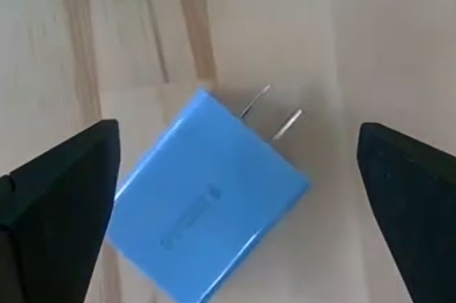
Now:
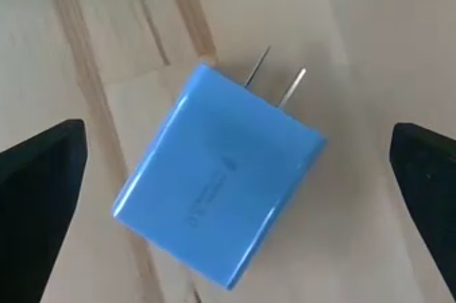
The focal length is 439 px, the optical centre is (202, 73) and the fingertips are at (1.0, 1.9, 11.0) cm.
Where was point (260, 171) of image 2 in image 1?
[243, 203]
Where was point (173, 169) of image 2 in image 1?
[158, 188]
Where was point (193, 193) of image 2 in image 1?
[175, 213]
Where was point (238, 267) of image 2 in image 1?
[207, 291]
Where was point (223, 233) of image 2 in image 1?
[198, 256]
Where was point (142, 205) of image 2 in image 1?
[126, 219]
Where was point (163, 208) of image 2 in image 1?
[145, 224]
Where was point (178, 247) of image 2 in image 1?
[151, 265]
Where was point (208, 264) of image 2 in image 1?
[177, 286]
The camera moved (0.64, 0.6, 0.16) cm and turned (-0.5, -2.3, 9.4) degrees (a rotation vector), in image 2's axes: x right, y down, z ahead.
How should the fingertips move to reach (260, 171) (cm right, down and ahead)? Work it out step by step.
In image 1: (243, 203)
Lens distortion: small
Corrected for the turn = (243, 203) rotated by (0.5, 2.3, -9.4) degrees = (281, 190)
Disparity in x = 281 - 260 = 21 px
Pixels from centre = 281 - 202 = 79 px
Depth = (focal length × move right - pixels from centre × move ahead) / disparity = (439 × 0.64 - 79 × 0.16) / 21 = (280.96 - 12.64) / 21 = 268.32 / 21 = 12.8 cm
Right of the camera = (x - centre x) × depth / focal length = (260 - 202) × 12.8 / 439 = 1.7 cm
Down from the camera = (y - centre y) × depth / focal length = (171 - 73) × 12.8 / 439 = 2.9 cm
Offset = (right, down, depth) - fingertips = (1.7, 2.9, 12.8) - (1.0, 1.9, 11.0) = (0.7, 1.0, 1.8) cm
If I closed now, would that point be between the fingertips? maybe
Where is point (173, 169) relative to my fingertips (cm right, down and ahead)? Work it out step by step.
In image 1: (158, 188)
Lens distortion: small
Corrected for the turn = (158, 188) rotated by (0.5, 2.3, -9.4) degrees = (195, 188)
Disparity in x = 195 - 173 = 22 px
Pixels from centre = 195 - 202 = -7 px
Depth = (focal length × move right - pixels from centre × move ahead) / disparity = (439 × 0.64 - (-7) × 0.16) / 22 = (280.96 - (-1.12)) / 22 = 282.08 / 22 = 12.8 cm
Right of the camera = (x - centre x) × depth / focal length = (173 - 202) × 12.8 / 439 = -0.8 cm
Down from the camera = (y - centre y) × depth / focal length = (169 - 73) × 12.8 / 439 = 2.8 cm
Offset = (right, down, depth) - fingertips = (-0.8, 2.8, 12.8) - (1.0, 1.9, 11.0) = (-1.8, 0.9, 1.8) cm
If I closed now, would that point be between the fingertips? maybe
